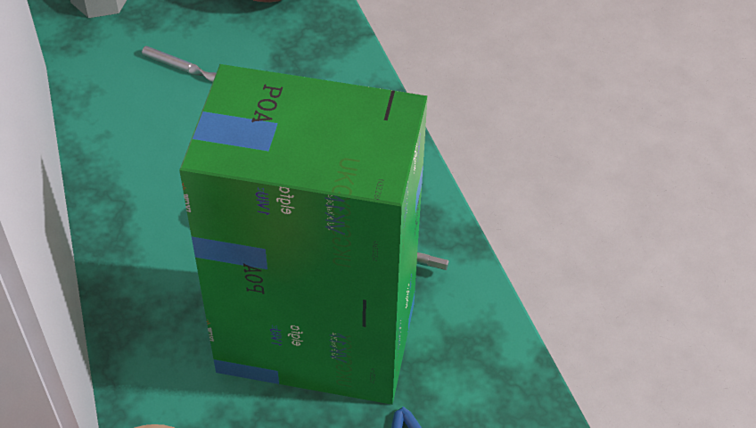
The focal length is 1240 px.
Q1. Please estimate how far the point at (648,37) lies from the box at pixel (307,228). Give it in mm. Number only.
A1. 1668

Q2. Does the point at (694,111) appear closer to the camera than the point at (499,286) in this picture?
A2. nope

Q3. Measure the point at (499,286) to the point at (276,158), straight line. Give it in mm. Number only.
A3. 196

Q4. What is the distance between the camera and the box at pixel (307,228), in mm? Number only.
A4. 498

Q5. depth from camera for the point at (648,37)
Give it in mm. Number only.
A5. 2067

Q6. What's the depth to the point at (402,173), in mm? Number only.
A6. 484

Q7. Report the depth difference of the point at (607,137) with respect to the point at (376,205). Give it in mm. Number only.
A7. 1455

